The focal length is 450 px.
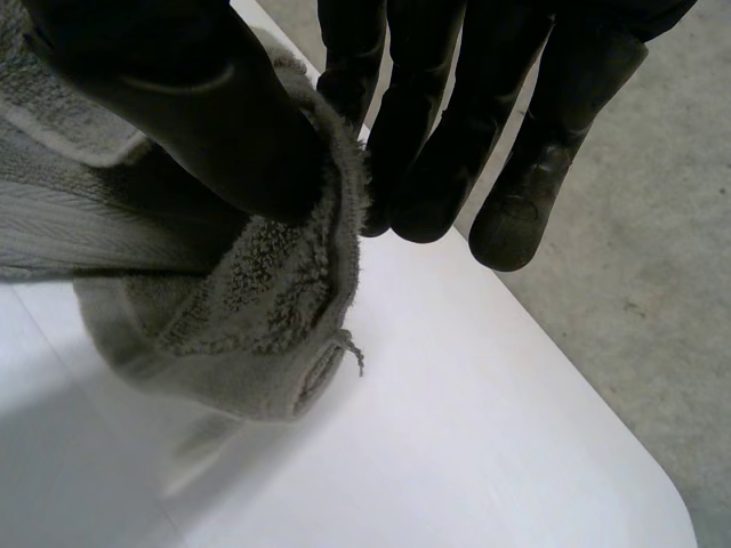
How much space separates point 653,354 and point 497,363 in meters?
0.259

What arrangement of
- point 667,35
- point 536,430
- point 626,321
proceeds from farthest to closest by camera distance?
point 626,321 > point 667,35 > point 536,430

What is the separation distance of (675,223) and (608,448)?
0.280 m

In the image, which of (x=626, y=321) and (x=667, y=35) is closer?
(x=667, y=35)

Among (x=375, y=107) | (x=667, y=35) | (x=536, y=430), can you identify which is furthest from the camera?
(x=375, y=107)

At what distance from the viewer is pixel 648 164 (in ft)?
1.750

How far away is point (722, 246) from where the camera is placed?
518mm

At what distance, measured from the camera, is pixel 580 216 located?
0.579 metres

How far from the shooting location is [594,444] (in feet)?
1.652

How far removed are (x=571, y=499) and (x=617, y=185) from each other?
37.1cm

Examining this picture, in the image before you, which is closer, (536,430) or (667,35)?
(536,430)

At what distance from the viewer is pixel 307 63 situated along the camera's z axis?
0.695 meters

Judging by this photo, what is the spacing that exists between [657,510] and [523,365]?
8.47 inches

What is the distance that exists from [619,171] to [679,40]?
149 mm

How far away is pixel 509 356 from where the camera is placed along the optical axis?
50.3 cm

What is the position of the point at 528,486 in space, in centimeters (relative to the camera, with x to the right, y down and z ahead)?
(13.3, 17.3, 35.7)

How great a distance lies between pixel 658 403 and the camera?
1.922ft

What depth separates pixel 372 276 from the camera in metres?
0.425

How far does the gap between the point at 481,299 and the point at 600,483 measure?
22.8cm

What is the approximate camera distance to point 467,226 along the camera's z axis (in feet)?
2.132

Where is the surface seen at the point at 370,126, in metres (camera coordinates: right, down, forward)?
(0.014, -0.220, 0.685)

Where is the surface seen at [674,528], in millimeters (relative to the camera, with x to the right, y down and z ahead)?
(350, 289, 499)
